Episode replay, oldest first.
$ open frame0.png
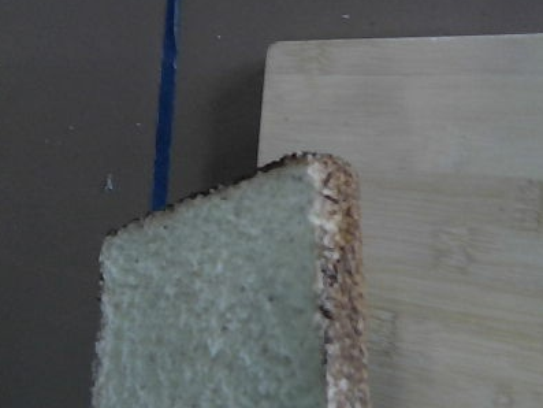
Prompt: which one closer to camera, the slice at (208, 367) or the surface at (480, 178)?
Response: The slice at (208, 367)

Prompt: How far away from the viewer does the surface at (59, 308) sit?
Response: Approx. 36.4 cm

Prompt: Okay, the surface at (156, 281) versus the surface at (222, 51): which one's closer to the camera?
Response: The surface at (156, 281)

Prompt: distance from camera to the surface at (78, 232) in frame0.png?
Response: Approx. 35.9 cm

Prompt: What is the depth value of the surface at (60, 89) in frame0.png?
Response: Approx. 36.8 cm

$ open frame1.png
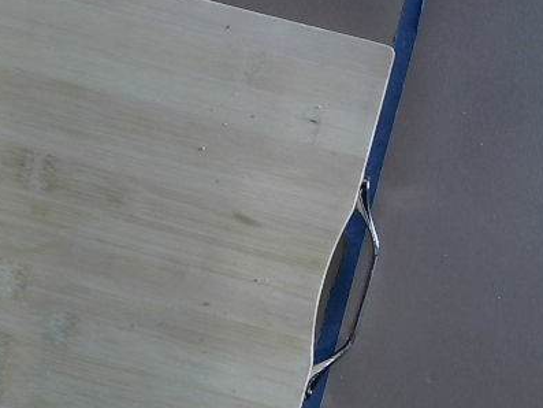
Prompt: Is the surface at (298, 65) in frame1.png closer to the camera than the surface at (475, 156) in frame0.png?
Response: No

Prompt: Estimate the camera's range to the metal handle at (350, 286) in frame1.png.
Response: Approx. 33.2 cm

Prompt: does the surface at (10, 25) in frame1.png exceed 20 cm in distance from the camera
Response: Yes

